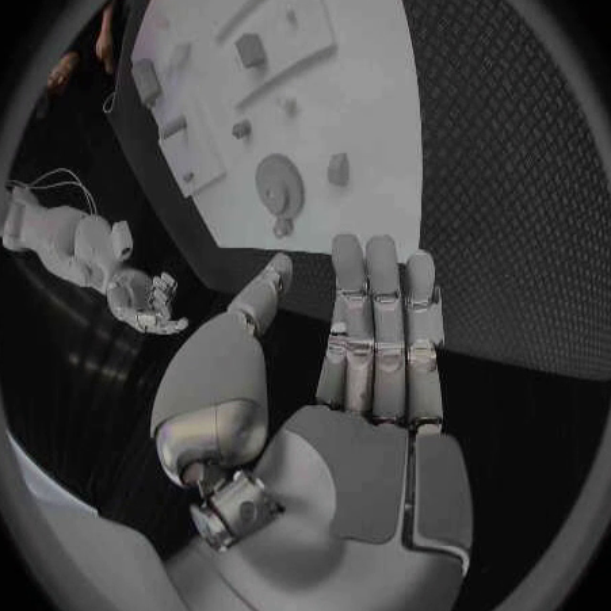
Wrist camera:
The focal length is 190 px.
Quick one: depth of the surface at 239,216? 26.7 cm.
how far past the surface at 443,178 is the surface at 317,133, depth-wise 2.7 cm.
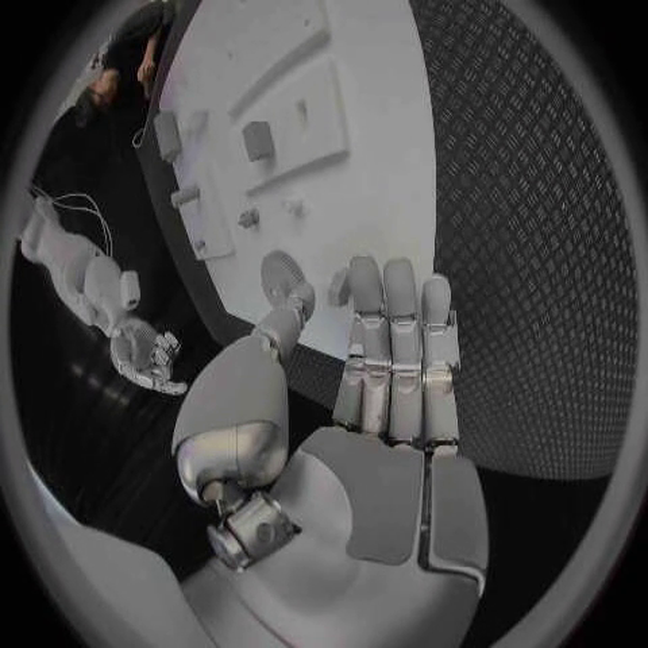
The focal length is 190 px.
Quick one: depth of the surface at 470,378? 13.1 cm.
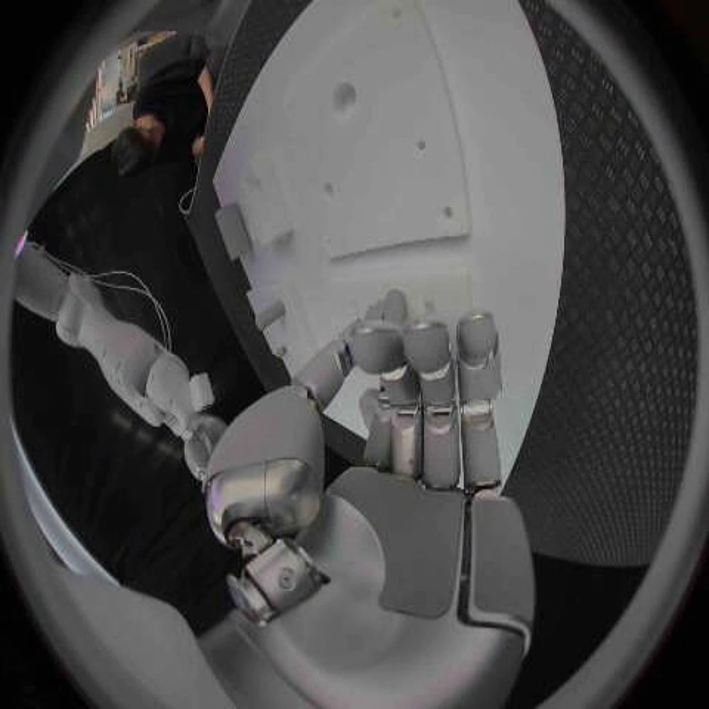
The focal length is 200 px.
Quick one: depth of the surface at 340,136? 9.9 cm.
